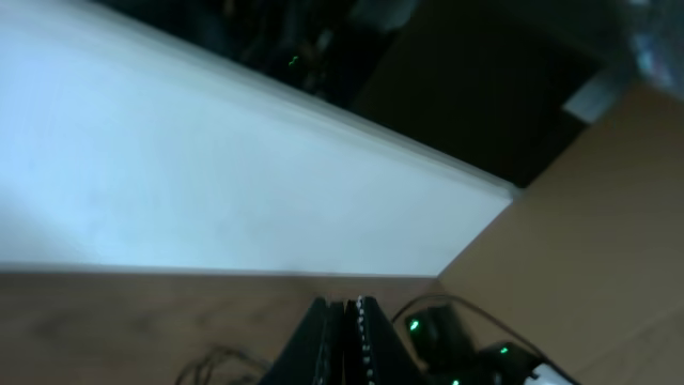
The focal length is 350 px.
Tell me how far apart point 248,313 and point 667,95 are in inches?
41.14

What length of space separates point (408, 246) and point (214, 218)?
54.8 centimetres

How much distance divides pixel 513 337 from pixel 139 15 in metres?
1.097

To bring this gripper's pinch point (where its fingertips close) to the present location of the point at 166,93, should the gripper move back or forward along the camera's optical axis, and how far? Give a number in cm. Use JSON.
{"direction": "forward", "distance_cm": 31.9}

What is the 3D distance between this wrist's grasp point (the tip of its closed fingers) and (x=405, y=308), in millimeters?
884

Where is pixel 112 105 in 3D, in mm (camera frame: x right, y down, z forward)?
(-268, -102, 398)

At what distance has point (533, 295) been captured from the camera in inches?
37.05

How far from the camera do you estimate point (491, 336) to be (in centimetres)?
100.5

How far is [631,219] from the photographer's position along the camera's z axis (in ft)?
2.654

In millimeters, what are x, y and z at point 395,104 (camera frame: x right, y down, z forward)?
(110, -189, 741)

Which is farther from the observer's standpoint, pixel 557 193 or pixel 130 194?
pixel 557 193

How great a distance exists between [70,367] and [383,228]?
23.88 inches

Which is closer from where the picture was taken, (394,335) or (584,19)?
(394,335)

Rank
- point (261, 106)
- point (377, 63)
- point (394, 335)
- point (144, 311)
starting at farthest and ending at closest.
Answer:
point (377, 63) → point (144, 311) → point (261, 106) → point (394, 335)

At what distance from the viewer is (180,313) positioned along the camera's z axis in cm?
57.1

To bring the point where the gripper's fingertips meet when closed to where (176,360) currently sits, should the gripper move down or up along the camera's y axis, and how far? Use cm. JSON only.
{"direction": "down", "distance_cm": 21.7}

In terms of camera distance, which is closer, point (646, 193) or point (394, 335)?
point (394, 335)

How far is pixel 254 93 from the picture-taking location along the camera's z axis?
469 mm

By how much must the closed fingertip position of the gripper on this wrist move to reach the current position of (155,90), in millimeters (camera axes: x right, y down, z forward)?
(-222, -155, 312)

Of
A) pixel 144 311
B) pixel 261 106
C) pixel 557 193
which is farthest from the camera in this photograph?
pixel 557 193

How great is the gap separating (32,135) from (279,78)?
1.139 ft

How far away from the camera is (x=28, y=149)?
393mm

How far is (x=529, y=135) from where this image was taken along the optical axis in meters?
0.956

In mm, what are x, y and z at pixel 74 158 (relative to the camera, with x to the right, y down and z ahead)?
(-331, -42, 421)

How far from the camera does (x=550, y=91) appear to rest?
2.925ft

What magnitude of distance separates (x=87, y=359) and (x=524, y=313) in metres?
0.978

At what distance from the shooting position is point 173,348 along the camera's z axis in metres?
0.525
